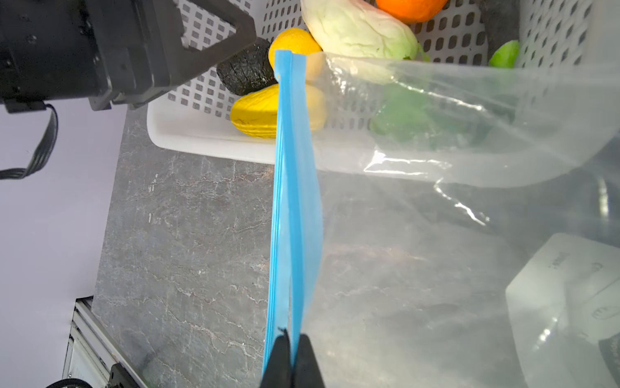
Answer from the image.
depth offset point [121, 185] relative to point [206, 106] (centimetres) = 20.0
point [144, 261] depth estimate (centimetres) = 45.4
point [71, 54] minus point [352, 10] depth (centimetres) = -9.2
